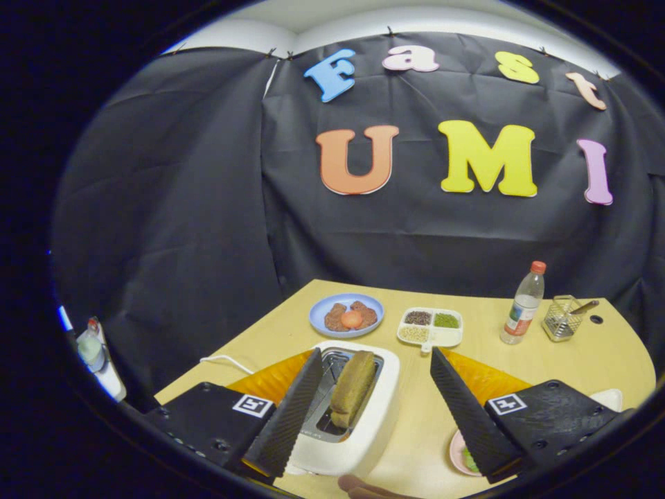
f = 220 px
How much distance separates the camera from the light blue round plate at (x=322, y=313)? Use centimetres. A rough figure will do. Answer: It's about 58 cm away.
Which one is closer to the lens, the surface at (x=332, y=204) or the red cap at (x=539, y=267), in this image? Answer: The red cap at (x=539, y=267) sits closer.
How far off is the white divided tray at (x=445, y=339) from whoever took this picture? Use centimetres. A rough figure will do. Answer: Roughly 41 cm.
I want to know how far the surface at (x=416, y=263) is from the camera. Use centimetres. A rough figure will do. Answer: The surface at (x=416, y=263) sits about 75 cm away.
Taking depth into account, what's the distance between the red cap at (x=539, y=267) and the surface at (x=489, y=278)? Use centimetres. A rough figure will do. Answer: They're about 40 cm apart.
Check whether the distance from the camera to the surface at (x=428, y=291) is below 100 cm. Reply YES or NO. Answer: YES
